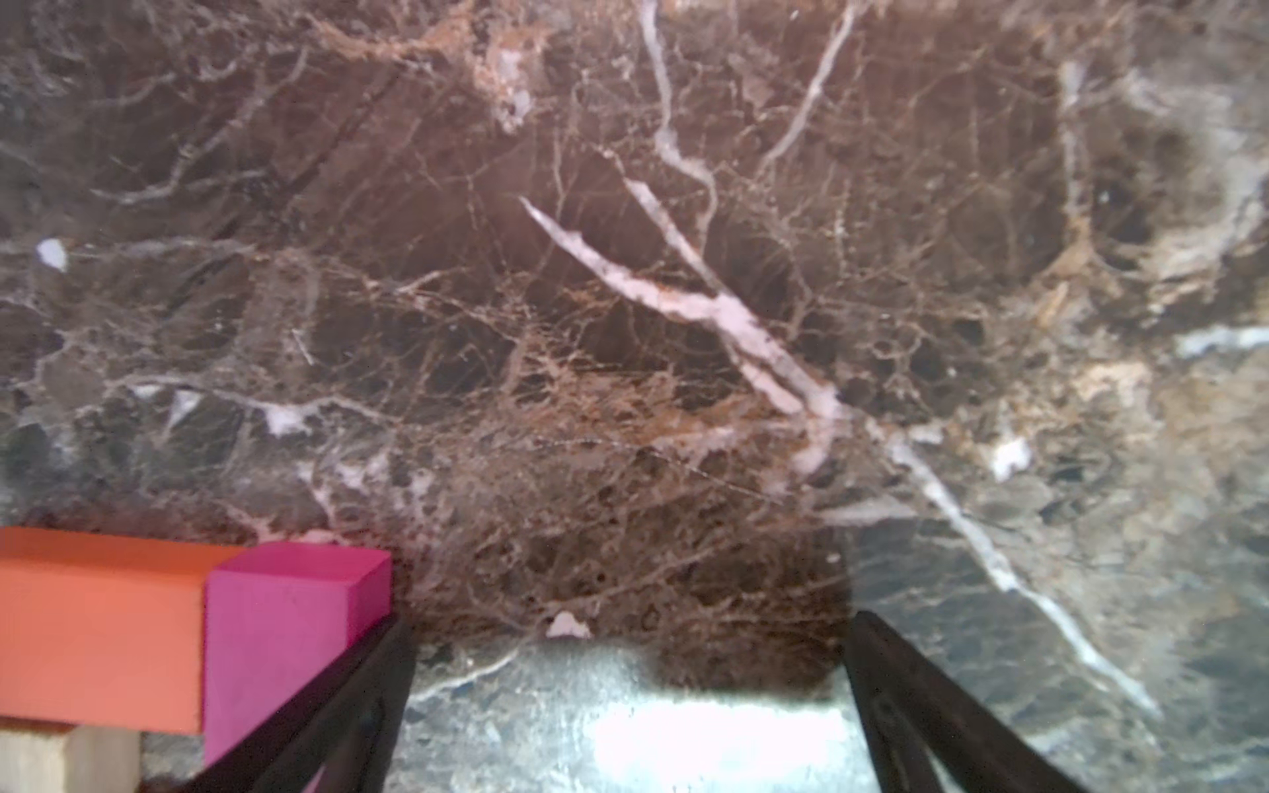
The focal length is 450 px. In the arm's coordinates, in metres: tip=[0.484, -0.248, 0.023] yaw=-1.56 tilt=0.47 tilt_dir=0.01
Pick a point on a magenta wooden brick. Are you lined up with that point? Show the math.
Magenta wooden brick: at (297, 599)
Spot straight below the gripper: (624, 630)
Offset right in the picture ≈ -0.061 m
Offset up in the picture ≈ 0.014 m
Picture right, in the arm's axes = (cos(yaw), sin(yaw)) = (cos(-1.56), sin(-1.56)) = (0.011, -1.000)
Picture up, in the arm's axes = (-sin(yaw), cos(yaw)) = (1.000, 0.011)
Move = offset right * picture right + offset up * picture up = -0.061 * (0.011, -1.000) + 0.014 * (1.000, 0.011) = (0.013, 0.061) m
Goal = tip + move = (0.484, -0.248) + (0.013, 0.061) = (0.497, -0.187) m
Distance to move = sqrt(0.013^2 + 0.061^2) = 0.062 m
Lined up (within 0.02 m)? 0.062 >= 0.02, so no
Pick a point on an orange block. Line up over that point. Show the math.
Orange block: at (103, 599)
Spot straight below the gripper: (624, 630)
Offset right in the picture ≈ -0.099 m
Offset up in the picture ≈ 0.013 m
Picture right, in the arm's axes = (cos(yaw), sin(yaw)) = (cos(-1.56), sin(-1.56)) = (0.011, -1.000)
Picture up, in the arm's axes = (-sin(yaw), cos(yaw)) = (1.000, 0.011)
Move = offset right * picture right + offset up * picture up = -0.099 * (0.011, -1.000) + 0.013 * (1.000, 0.011) = (0.012, 0.099) m
Goal = tip + move = (0.484, -0.248) + (0.012, 0.099) = (0.496, -0.149) m
Distance to move = sqrt(0.012^2 + 0.099^2) = 0.100 m
Lined up to begin with (within 0.02 m)? 0.100 >= 0.02, so no
